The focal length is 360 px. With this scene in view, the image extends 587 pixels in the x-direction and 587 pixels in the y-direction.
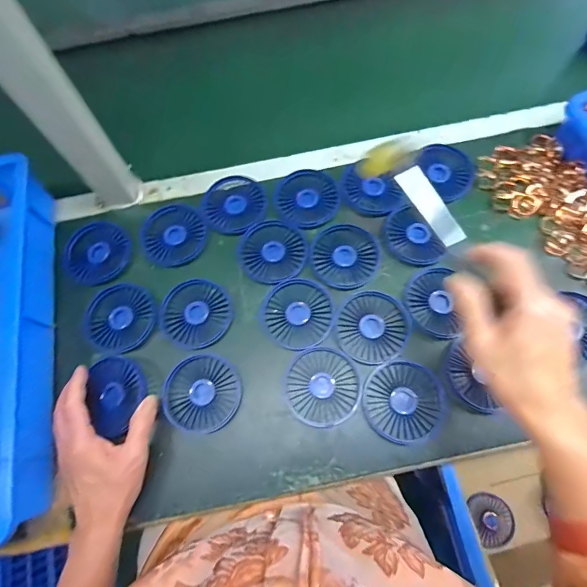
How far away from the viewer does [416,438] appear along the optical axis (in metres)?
0.397

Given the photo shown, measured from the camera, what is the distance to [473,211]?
481mm

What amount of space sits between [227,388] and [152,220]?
24.6 cm

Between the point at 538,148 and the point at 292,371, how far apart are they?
0.445m

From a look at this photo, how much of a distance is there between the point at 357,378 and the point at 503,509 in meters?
0.494

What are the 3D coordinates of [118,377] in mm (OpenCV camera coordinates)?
(-206, 99, 426)

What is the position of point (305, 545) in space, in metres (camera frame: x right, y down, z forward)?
(0.008, 0.171, 0.247)

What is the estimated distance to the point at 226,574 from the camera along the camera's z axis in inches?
9.48

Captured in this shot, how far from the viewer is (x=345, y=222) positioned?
0.480 m

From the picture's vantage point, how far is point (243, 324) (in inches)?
17.61

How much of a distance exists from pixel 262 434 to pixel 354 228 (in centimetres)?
27.7

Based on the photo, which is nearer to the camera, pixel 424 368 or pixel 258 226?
pixel 424 368

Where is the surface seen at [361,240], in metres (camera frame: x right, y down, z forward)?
(0.088, -0.068, 0.472)

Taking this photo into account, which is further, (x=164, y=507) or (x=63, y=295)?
(x=63, y=295)

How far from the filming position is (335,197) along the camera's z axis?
0.487 m

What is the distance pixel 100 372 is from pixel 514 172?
1.930 feet

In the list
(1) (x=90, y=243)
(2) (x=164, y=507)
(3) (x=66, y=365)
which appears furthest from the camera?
(1) (x=90, y=243)

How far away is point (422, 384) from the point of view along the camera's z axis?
41.0 centimetres

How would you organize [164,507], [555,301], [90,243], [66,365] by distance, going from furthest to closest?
1. [90,243]
2. [66,365]
3. [164,507]
4. [555,301]

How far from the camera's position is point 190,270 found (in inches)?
18.73

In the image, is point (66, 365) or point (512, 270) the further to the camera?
point (66, 365)

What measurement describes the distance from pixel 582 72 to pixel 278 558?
828 mm

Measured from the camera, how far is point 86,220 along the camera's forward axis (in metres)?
0.509
